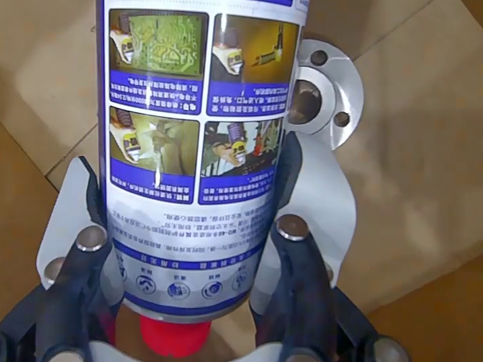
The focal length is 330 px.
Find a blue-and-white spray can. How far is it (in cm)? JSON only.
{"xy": [208, 21], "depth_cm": 7.3}
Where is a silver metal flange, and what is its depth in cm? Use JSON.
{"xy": [325, 94], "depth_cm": 15.6}
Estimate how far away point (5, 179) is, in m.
0.175
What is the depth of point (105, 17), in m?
0.082
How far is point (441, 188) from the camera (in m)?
0.155
